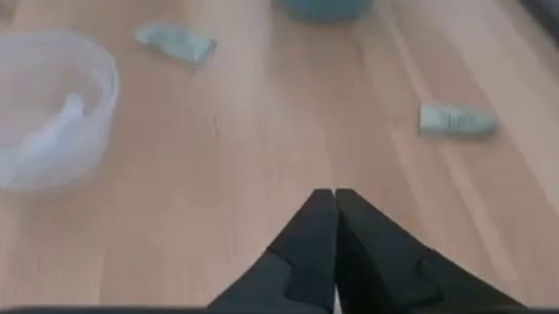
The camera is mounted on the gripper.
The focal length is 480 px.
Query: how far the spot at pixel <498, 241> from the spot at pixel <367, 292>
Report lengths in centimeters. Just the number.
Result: 24.5
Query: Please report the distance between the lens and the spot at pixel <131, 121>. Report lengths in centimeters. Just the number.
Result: 33.0
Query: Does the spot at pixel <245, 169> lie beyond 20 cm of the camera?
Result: yes
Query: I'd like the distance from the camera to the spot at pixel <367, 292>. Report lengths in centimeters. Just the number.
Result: 7.9
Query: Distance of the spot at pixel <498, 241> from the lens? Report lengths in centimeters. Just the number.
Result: 29.1
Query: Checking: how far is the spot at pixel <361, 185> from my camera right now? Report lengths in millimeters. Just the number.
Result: 310
